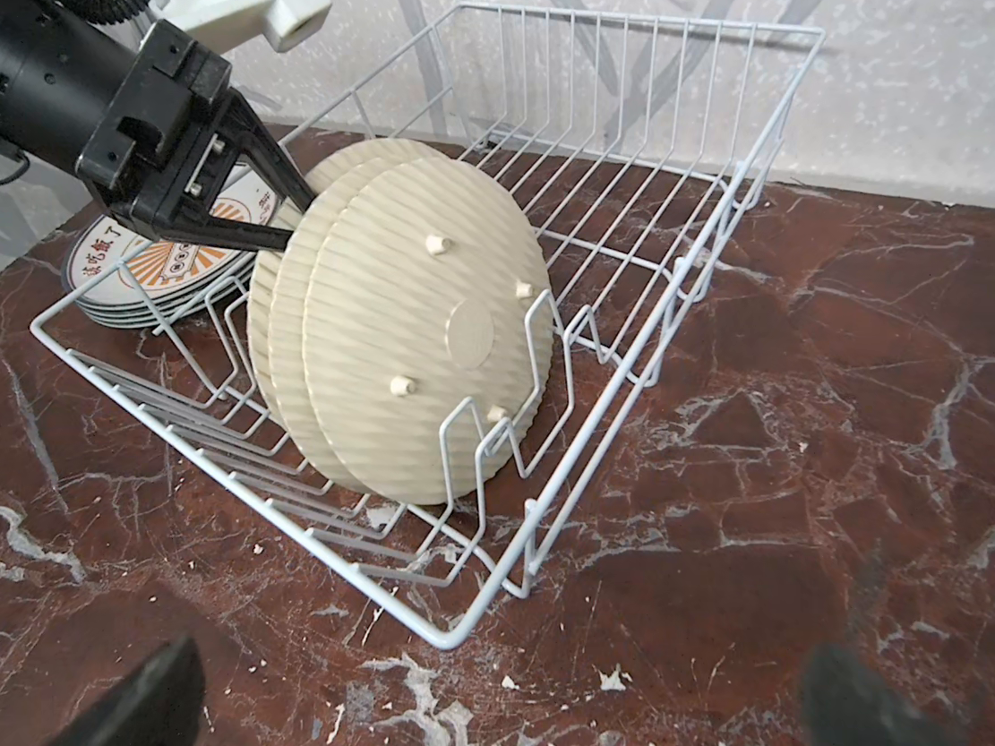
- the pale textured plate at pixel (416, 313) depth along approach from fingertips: 19.7 cm
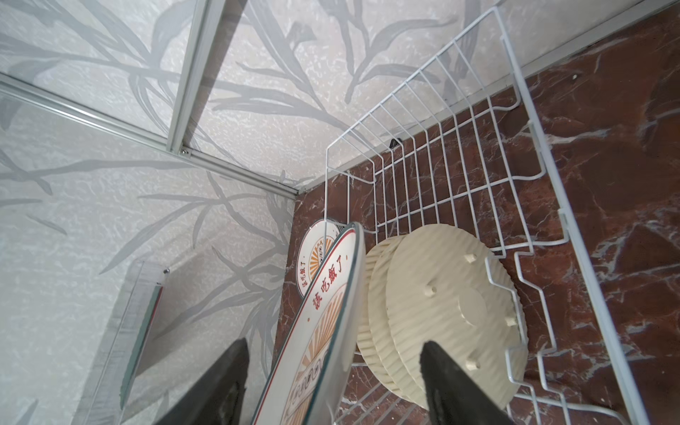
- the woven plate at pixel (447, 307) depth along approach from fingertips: 10.5 cm
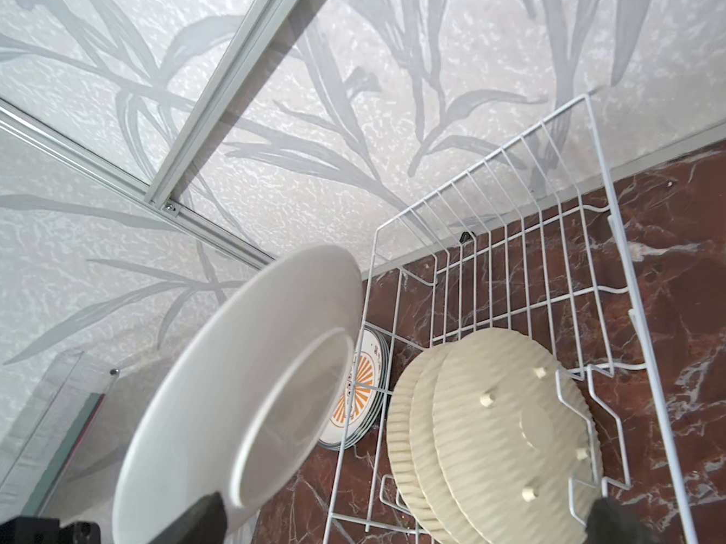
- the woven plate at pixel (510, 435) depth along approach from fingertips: 15.0 cm
